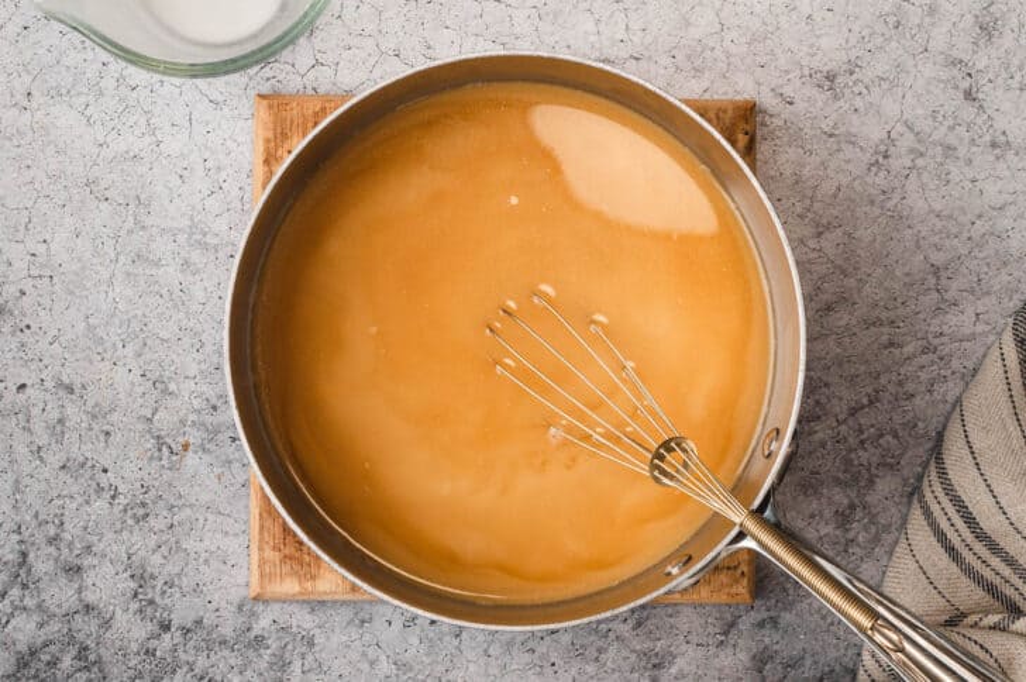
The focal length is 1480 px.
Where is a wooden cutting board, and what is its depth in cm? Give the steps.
Position in the image: (275, 534)
Edges: (343, 99), (372, 598)
Size in the image = √((372 - 343)² + (598 - 99)²) = 500 px
Physical size ≈ 21.9 cm
Depth = focal length × physical size / size in the image = 1480 × 21.9 / 500 = 64.8 cm
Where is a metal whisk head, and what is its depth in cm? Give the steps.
Position in the image: (619, 403)
Edges: (501, 310), (740, 522)
Size in the image = √((740 - 501)² + (522 - 310)²) = 319 px
Physical size ≈ 13.4 cm
Depth = focal length × physical size / size in the image = 1480 × 13.4 / 319 = 62.2 cm
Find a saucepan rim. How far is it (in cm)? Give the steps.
Position in the image: (789, 285)
Edges: (231, 285), (802, 382)
Size in the image = √((802 - 231)² + (382 - 285)²) = 579 px
Physical size ≈ 23.0 cm
Depth = focal length × physical size / size in the image = 1480 × 23.0 / 579 = 58.8 cm
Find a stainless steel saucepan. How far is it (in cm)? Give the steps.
Position in the image: (780, 362)
Edges: (226, 350), (801, 333)
Size in the image = √((801 - 226)² + (350 - 333)²) = 575 px
Physical size ≈ 23.7 cm
Depth = focal length × physical size / size in the image = 1480 × 23.7 / 575 = 61.0 cm
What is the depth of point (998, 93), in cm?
70.9
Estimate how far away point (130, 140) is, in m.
0.70
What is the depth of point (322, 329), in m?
0.62
